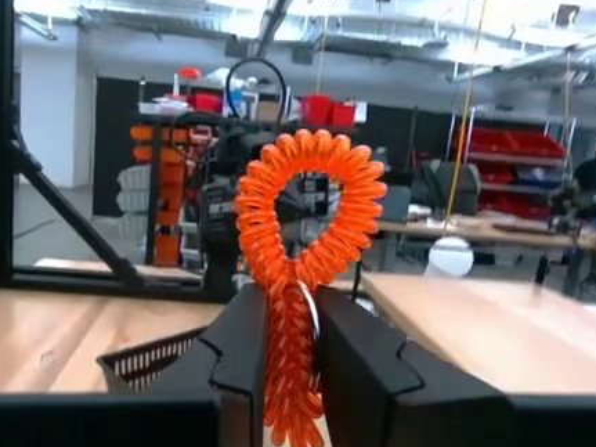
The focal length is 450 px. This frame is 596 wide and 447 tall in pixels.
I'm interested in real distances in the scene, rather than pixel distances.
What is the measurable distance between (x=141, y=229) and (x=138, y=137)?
1.856ft

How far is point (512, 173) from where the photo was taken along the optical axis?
4.421m

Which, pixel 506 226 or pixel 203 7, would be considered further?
pixel 203 7

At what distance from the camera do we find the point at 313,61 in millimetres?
4591

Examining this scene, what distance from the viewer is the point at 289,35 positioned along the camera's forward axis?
4.478m

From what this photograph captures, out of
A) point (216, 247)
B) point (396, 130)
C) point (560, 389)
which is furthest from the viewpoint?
point (396, 130)

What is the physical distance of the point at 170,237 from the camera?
2644 millimetres

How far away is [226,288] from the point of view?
28.57 inches

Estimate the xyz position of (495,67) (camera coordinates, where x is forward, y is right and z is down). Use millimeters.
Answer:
(4725, 1952, -1562)

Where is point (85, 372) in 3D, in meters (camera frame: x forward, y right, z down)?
(0.466, -0.235, 0.165)

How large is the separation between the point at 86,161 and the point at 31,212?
3.636ft

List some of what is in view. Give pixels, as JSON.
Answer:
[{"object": "orange coiled band", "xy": [309, 201]}]

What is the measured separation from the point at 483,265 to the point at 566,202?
0.616 meters

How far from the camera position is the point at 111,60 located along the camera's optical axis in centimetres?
438.8

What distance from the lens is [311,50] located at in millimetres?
4583

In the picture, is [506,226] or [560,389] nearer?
[560,389]

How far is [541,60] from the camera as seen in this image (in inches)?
183.09

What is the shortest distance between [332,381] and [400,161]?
4.804 meters
